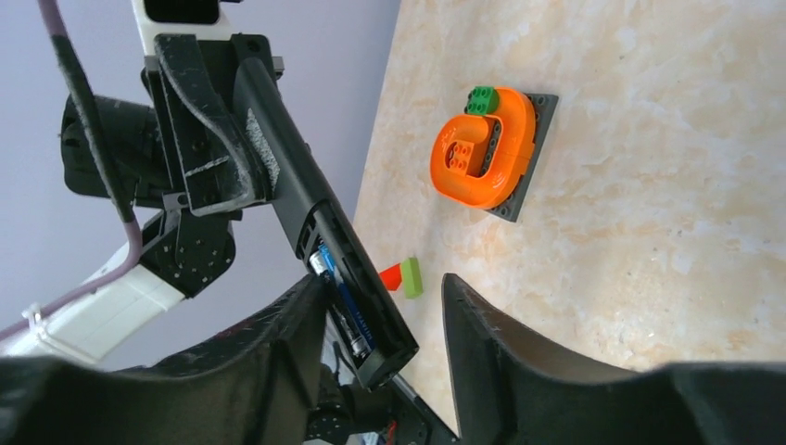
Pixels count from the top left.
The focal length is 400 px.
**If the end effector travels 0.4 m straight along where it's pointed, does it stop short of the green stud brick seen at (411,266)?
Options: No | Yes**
No

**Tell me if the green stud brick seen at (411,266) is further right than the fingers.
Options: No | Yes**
Yes

